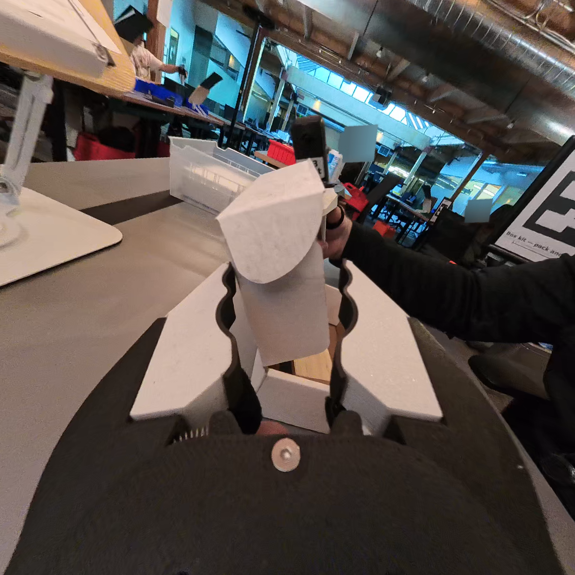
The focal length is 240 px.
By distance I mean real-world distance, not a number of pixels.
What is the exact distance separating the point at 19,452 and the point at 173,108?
3.120m

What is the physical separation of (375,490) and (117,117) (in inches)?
131.66

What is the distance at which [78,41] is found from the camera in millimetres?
195

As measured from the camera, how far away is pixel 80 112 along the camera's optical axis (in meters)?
1.959

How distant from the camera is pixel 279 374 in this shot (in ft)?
0.539

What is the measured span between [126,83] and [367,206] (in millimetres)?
2293

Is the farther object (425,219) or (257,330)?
(425,219)

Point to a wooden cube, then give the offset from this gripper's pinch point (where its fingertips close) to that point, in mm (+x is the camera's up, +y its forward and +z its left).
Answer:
[312,367], offset (-79, 40, -20)

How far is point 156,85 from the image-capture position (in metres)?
2.444

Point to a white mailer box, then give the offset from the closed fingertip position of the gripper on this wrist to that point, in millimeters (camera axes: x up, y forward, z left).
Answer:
(293, 401), offset (-98, 23, -4)

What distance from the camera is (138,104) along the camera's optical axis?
213.9 centimetres

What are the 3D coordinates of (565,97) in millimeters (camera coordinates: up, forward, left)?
(2589, 3293, -3799)

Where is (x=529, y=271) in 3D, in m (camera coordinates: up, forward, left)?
(0.025, 0.379, -0.380)

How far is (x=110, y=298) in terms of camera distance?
0.227 meters

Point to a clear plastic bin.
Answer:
(211, 176)

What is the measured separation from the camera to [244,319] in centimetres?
27.7

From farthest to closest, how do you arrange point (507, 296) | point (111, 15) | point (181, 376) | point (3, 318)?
point (111, 15) > point (507, 296) > point (3, 318) > point (181, 376)

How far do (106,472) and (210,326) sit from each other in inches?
1.77

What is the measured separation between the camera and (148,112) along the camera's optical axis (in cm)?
220.0

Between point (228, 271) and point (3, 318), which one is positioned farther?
point (3, 318)
